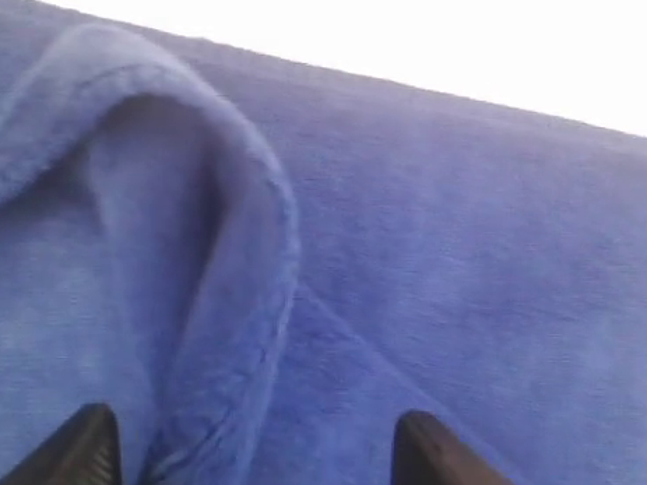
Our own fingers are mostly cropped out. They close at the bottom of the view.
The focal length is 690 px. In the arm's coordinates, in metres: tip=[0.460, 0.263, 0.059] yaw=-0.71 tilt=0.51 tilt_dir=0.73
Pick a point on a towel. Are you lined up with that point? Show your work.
Towel: pixel (57, 194)
Spot straight below the gripper: (236, 440)
Error right in the image ≈ -0.046 m
Error up in the image ≈ 0.059 m
Image right, in the arm's axes = (cos(yaw), sin(yaw)) = (cos(-0.71), sin(-0.71)) = (0.758, -0.652)
Image up, in the arm's axes = (-sin(yaw), cos(yaw)) = (0.652, 0.758)
Move = error right · image right + error up · image up = -0.046 · (0.758, -0.652) + 0.059 · (0.652, 0.758) = (0.004, 0.075) m
Target = tip + move = (0.460, 0.263) + (0.004, 0.075) = (0.464, 0.338) m
Distance to move = √(0.004² + 0.075²) = 0.075 m
Lined up (within 0.02 m)? 0.075 ≥ 0.02, so no
